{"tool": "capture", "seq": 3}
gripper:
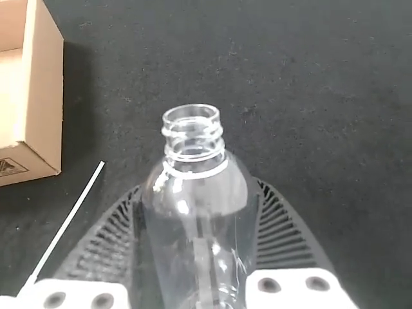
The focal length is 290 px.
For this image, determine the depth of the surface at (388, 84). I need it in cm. The camera's distance to the surface at (388, 84) comes out to 24.8 cm.
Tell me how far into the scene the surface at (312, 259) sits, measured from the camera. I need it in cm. The surface at (312, 259) lies at roughly 8.5 cm from the camera.
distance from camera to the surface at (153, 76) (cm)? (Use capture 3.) Along the camera's viewing axis, the surface at (153, 76) is 26.7 cm out.
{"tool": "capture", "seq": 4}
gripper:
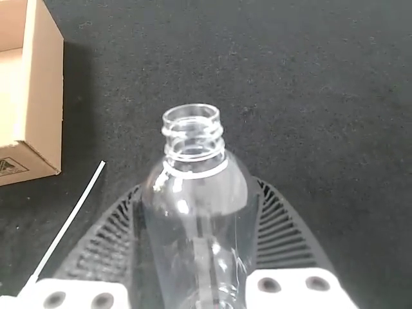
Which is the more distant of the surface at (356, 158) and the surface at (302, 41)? Comparing the surface at (302, 41) and the surface at (356, 158), the more distant object is the surface at (302, 41).
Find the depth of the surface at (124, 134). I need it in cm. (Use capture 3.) In camera coordinates, the surface at (124, 134) has a depth of 23.9 cm.
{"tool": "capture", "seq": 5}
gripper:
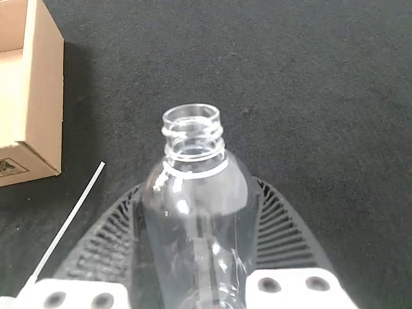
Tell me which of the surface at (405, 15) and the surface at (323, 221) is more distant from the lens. Comparing the surface at (405, 15) with the surface at (323, 221), the object at greater depth is the surface at (405, 15).
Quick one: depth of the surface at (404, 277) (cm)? The range from the camera to the surface at (404, 277) is 18.1 cm.
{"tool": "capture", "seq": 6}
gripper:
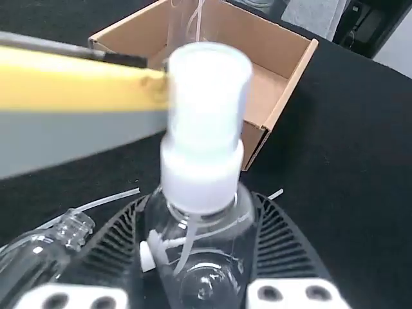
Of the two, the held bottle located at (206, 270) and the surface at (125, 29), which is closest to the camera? Between the held bottle located at (206, 270) and the surface at (125, 29), the lens is nearest to the held bottle located at (206, 270).
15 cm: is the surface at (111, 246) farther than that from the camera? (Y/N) N.
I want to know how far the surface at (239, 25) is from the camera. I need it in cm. In camera coordinates, the surface at (239, 25) has a depth of 32.3 cm.
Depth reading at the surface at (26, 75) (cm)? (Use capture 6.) Along the camera's viewing axis, the surface at (26, 75) is 7.9 cm out.
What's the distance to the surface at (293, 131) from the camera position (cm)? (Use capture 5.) The surface at (293, 131) sits 23.3 cm from the camera.
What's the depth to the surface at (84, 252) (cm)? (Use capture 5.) The estimated depth of the surface at (84, 252) from the camera is 9.1 cm.
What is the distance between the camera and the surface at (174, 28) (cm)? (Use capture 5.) The z-distance from the camera to the surface at (174, 28) is 29.4 cm.
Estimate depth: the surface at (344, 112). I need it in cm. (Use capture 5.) The surface at (344, 112) sits 23.8 cm from the camera.
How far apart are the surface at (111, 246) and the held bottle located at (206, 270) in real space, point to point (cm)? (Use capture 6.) A string stretched from the surface at (111, 246) to the held bottle located at (206, 270) would measure 3.5 cm.
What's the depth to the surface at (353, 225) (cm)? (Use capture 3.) Along the camera's viewing axis, the surface at (353, 225) is 19.7 cm out.
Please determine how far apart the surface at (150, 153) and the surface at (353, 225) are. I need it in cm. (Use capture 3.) The direct distance between the surface at (150, 153) and the surface at (353, 225) works out to 15.4 cm.
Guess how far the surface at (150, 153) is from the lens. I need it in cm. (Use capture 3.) The camera sees the surface at (150, 153) at a depth of 23.0 cm.
